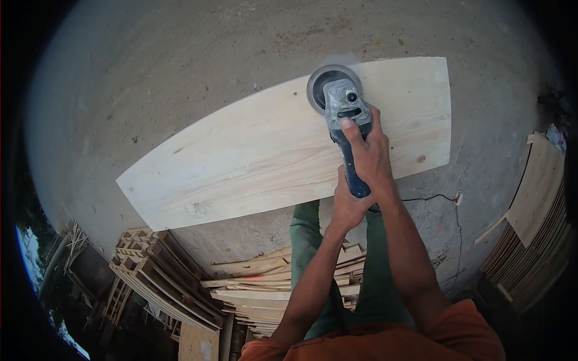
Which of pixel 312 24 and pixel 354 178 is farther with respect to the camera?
pixel 312 24

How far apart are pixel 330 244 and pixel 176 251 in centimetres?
159.9

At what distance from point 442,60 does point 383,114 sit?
228mm

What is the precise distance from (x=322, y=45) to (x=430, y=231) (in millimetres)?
1517

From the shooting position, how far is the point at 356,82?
0.31 m

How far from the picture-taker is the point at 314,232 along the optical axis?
60.9 centimetres

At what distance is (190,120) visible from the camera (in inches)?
32.76

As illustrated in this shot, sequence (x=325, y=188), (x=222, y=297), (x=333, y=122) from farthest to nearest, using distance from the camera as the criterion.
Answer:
(x=222, y=297), (x=325, y=188), (x=333, y=122)

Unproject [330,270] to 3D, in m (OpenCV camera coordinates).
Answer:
(0.070, 0.188, 0.352)

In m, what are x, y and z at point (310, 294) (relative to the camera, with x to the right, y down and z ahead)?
(0.026, 0.232, 0.329)

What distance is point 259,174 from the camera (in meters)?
0.46

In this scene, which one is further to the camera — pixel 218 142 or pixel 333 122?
pixel 218 142

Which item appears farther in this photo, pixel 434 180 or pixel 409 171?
pixel 434 180

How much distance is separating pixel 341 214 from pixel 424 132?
0.30 meters

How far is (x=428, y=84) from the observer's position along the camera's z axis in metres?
0.30

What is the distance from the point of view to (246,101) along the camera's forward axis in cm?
37.2

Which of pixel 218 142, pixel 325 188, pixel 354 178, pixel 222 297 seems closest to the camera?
pixel 354 178

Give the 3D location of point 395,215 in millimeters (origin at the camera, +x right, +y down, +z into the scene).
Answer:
(160, 57, 269)

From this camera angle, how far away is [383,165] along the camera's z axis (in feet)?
0.88

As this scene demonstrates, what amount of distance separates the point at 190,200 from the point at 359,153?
20.16 inches

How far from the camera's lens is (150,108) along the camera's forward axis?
2.559 ft

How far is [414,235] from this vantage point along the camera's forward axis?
0.26m

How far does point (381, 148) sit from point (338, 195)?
13.9cm
